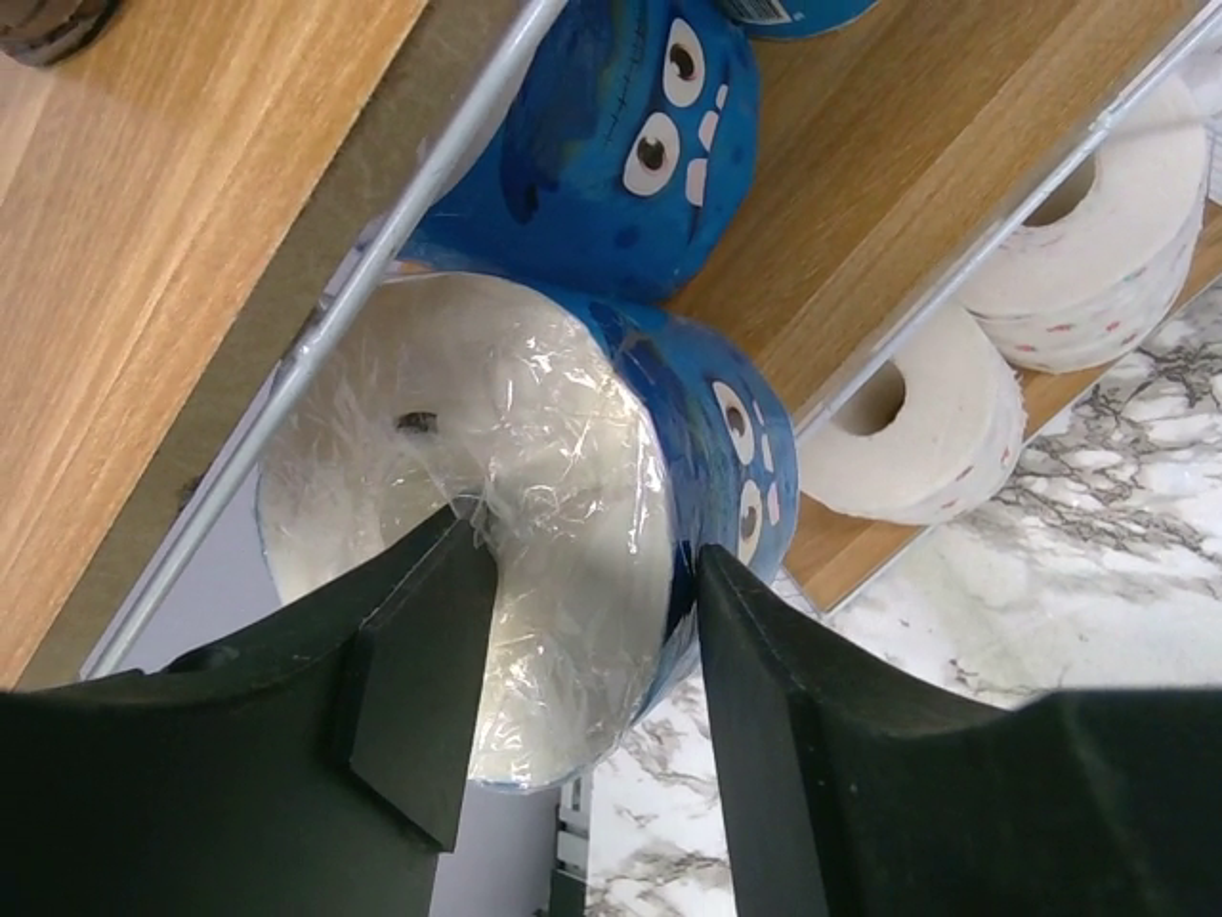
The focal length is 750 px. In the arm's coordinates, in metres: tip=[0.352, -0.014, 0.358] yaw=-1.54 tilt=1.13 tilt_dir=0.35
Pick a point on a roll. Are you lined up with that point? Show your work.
Roll: pixel (927, 440)
Where the gripper would land if lowered vertically: (583, 561)
Gap right in the image ≈ 0.025 m
Gap up in the image ≈ 0.056 m
Image right, in the arm's axes = (cos(yaw), sin(yaw)) = (cos(-1.54), sin(-1.54)) = (0.031, -1.000)
Image up, in the arm's axes = (-sin(yaw), cos(yaw)) = (1.000, 0.031)
Move = gap right × image right + gap up × image up = 0.025 × (0.031, -1.000) + 0.056 × (1.000, 0.031) = (0.057, -0.023) m
Target = tip + move = (0.352, -0.014) + (0.057, -0.023) = (0.409, -0.037) m
Length of the move = √(0.057² + (-0.023)²) = 0.061 m
Lined up (within 0.02 m)? 0.061 ≥ 0.02, so no
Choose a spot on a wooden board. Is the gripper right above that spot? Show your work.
Wooden board: pixel (837, 553)
Where the gripper would land if lowered vertically: (583, 561)
Gap right in the image ≈ -0.054 m, after correcting for the viewing angle (in raw pixels, the point is right of the landing spot)
Gap up in the image ≈ 0.014 m
Image right, in the arm's axes = (cos(yaw), sin(yaw)) = (cos(-1.54), sin(-1.54)) = (0.031, -1.000)
Image up, in the arm's axes = (-sin(yaw), cos(yaw)) = (1.000, 0.031)
Move = gap right × image right + gap up × image up = -0.054 × (0.031, -1.000) + 0.014 × (1.000, 0.031) = (0.012, 0.054) m
Target = tip + move = (0.352, -0.014) + (0.012, 0.054) = (0.364, 0.040) m
Length of the move = √(0.012² + 0.054²) = 0.055 m
Lined up (within 0.02 m)? 0.055 ≥ 0.02, so no
